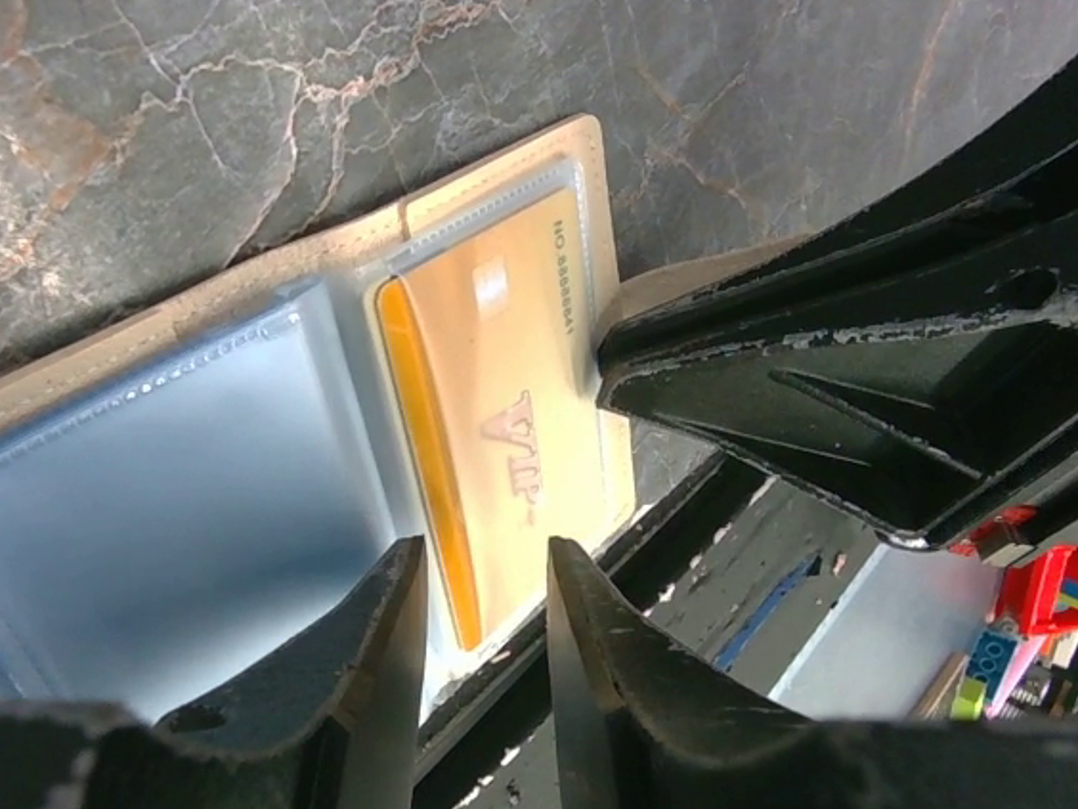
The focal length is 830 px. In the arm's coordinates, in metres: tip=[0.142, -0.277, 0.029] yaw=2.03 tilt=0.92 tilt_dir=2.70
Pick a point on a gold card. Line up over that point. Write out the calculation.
Gold card: at (486, 318)
Where the gripper would land: (426, 531)
Offset right in the image ≈ 0.016 m
Offset up in the image ≈ 0.039 m
Image right, in the arm's axes = (cos(yaw), sin(yaw)) = (cos(2.03), sin(2.03)) = (-0.443, 0.896)
Image up, in the arm's axes = (-sin(yaw), cos(yaw)) = (-0.896, -0.443)
Move = offset right · image right + offset up · image up = 0.016 · (-0.443, 0.896) + 0.039 · (-0.896, -0.443) = (-0.042, -0.003) m
Goal = tip + move = (0.142, -0.277) + (-0.042, -0.003) = (0.100, -0.280) m
Distance to move = √((-0.042)² + (-0.003)²) = 0.042 m
Lined up already (within 0.02 m)? 0.042 ≥ 0.02, so no
